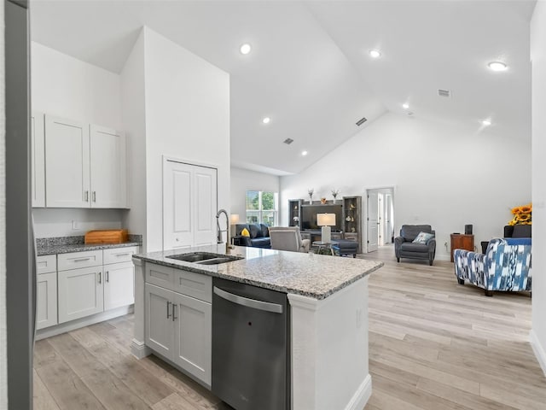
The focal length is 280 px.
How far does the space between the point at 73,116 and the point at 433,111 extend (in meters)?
6.55

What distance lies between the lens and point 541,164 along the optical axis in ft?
7.55

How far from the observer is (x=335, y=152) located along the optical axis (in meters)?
9.20

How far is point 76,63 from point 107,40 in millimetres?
504

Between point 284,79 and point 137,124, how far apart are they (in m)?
2.93

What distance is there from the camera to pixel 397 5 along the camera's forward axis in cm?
298

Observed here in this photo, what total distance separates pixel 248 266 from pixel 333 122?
255 inches

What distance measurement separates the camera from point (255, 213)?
31.9ft

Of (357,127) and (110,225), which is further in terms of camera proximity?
(357,127)

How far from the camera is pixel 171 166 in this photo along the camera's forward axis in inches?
146

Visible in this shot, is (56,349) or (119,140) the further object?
(119,140)

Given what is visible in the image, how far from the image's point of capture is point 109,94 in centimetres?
383

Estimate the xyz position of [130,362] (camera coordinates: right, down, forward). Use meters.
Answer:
(-1.20, 1.32, 2.38)

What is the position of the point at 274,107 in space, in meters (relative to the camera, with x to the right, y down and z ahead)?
(0.03, -2.08, 6.02)

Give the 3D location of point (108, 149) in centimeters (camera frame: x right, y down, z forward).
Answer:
(-208, -71, 358)

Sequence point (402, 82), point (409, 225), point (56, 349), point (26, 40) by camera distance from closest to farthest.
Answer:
point (26, 40), point (56, 349), point (402, 82), point (409, 225)

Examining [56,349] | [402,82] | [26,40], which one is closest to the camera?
[26,40]

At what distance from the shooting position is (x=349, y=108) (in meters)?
7.17

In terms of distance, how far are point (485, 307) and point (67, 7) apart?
600cm

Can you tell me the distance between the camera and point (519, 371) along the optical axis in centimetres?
222

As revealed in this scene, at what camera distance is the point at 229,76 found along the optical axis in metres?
4.70

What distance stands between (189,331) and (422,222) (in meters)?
7.18

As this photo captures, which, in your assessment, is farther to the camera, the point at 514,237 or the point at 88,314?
the point at 514,237
